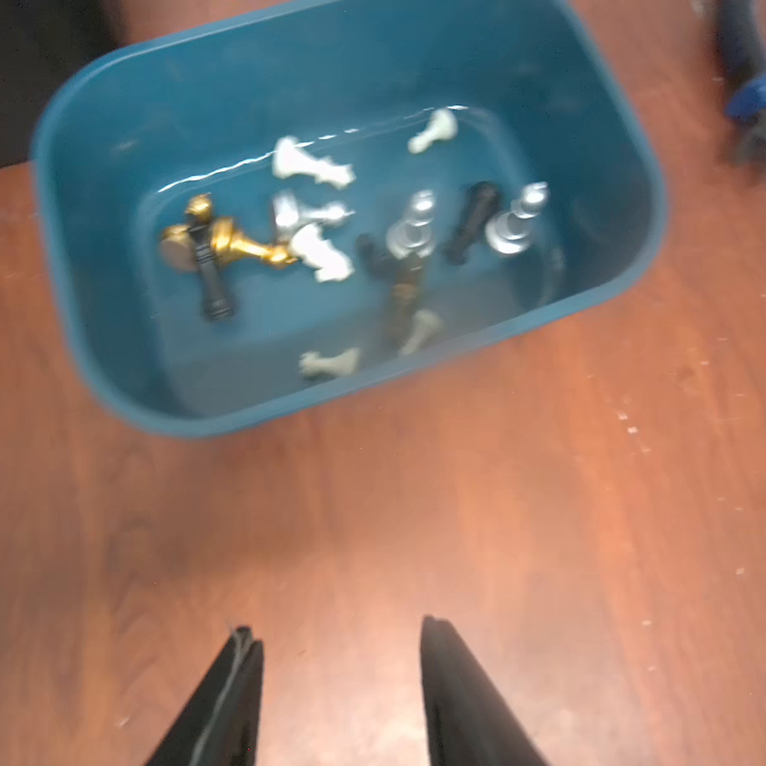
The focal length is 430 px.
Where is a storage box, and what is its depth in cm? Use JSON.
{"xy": [207, 80], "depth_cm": 20.3}
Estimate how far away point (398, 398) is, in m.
0.23
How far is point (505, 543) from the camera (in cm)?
21.2
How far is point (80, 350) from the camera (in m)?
0.16
